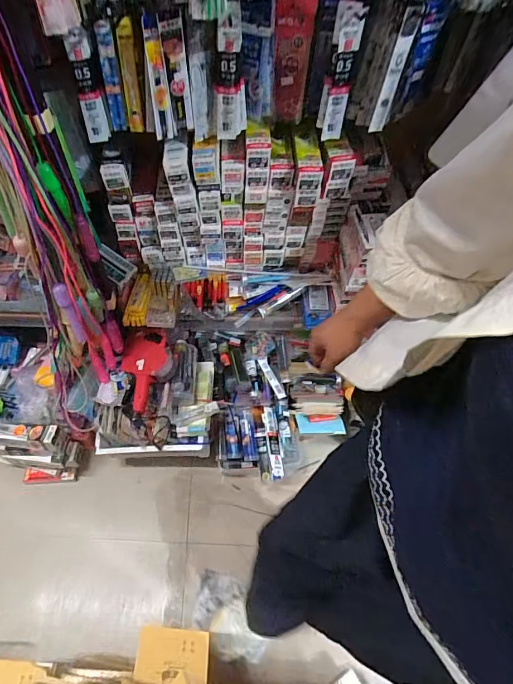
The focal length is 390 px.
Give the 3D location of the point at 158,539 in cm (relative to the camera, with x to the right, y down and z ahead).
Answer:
(-26.8, 52.0, 102.9)

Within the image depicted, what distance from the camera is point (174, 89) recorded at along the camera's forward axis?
0.614 m

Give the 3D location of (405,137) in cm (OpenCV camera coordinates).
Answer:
(28.8, -40.8, 82.1)

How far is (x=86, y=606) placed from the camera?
3.042 feet

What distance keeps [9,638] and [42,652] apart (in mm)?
87

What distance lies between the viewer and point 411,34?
1.935 ft

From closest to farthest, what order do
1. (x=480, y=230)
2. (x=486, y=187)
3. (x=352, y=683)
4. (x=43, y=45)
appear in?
(x=486, y=187) < (x=480, y=230) < (x=43, y=45) < (x=352, y=683)

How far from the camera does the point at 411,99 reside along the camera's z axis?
687 millimetres

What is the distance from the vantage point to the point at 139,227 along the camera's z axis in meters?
0.848

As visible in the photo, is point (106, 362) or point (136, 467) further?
point (136, 467)

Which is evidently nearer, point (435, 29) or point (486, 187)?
point (486, 187)

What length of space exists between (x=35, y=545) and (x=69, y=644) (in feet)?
0.795

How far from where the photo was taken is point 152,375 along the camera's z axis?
0.912 metres

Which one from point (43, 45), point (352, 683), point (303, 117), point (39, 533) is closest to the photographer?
point (43, 45)

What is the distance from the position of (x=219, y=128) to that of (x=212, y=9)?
0.638ft

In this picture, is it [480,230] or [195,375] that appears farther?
[195,375]

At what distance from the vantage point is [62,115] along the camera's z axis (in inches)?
27.72

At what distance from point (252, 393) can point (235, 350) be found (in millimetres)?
131

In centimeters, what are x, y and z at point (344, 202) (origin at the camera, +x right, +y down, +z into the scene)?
(17.3, -28.9, 83.8)

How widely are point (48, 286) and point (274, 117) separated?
531mm

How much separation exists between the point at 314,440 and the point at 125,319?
638mm

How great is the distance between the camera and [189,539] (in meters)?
1.040

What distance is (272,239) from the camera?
90.2 cm
